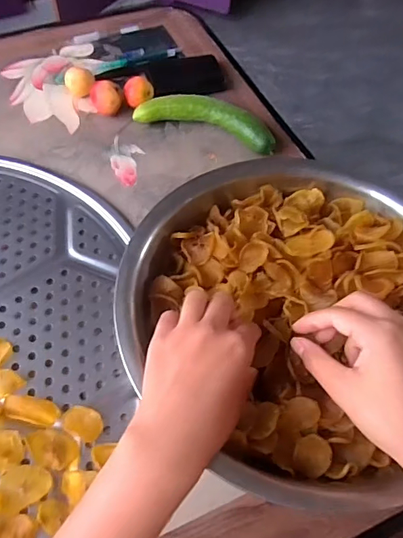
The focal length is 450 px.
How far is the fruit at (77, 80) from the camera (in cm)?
62.4
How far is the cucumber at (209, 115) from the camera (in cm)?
59.2
